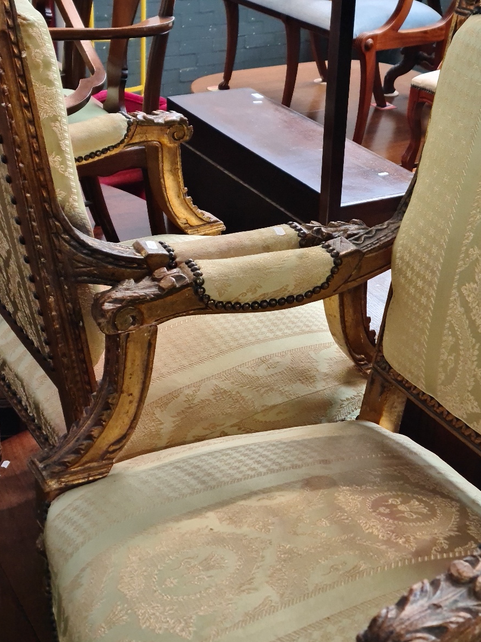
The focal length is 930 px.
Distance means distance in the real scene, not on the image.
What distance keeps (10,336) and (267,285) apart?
470mm

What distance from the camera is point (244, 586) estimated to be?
810 mm

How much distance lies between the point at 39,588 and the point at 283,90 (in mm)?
2268

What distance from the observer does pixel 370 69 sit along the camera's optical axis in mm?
2759

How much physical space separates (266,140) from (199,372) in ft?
4.50

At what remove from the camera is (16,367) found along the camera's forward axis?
1.28 meters

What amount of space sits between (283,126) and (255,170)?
23 cm

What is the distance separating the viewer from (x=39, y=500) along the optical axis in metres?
0.99

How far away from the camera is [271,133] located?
2.48 meters

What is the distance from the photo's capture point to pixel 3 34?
0.89 metres

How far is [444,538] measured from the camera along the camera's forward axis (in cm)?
87

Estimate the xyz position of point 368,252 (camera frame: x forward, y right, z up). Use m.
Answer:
(1.08, 0.15, 0.08)

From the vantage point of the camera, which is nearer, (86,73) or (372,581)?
(372,581)

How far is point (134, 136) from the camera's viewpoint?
1645 mm

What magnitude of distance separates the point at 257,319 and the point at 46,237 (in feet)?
1.19

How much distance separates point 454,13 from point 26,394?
72 centimetres

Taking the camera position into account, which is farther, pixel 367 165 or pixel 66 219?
pixel 367 165

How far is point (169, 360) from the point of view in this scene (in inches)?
47.2

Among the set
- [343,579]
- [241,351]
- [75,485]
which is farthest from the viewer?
[241,351]

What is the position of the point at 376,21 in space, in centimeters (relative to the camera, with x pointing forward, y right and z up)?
(264, 39, 87)

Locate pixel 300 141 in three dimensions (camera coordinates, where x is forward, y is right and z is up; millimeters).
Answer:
(2417, 158, 471)

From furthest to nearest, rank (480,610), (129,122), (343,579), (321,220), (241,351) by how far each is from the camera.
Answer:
(321,220), (129,122), (241,351), (343,579), (480,610)

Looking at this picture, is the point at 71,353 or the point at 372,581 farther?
the point at 71,353
